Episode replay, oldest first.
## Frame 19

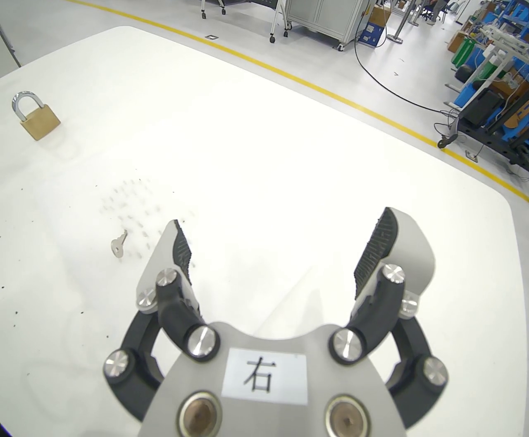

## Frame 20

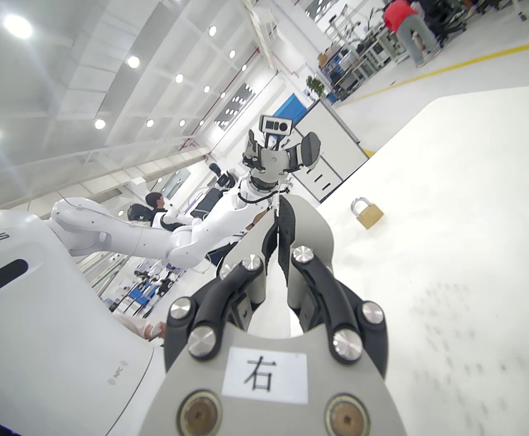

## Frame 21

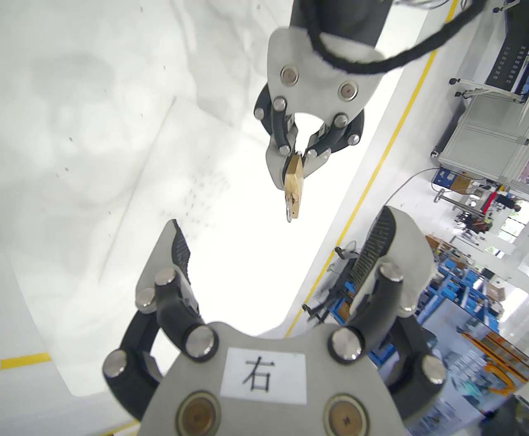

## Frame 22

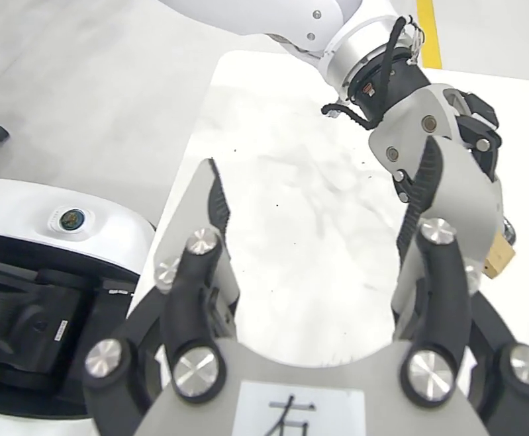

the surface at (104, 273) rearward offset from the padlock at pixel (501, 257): 23.0 inches
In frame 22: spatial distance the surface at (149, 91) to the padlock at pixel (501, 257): 65.6 inches
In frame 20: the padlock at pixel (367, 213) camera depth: 15.1 inches
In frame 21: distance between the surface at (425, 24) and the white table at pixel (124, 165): 90.3 inches
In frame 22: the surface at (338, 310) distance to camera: 13.6 inches
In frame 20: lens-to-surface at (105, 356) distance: 11.7 inches
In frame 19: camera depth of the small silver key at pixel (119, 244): 7.9 inches
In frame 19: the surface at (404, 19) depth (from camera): 128.2 inches
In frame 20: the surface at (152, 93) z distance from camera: 158.3 inches
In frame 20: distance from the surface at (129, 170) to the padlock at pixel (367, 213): 244.0 inches
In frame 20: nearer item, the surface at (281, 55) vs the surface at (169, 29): The surface at (169, 29)
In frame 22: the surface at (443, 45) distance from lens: 61.7 inches
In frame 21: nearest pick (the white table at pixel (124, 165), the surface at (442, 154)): The white table at pixel (124, 165)
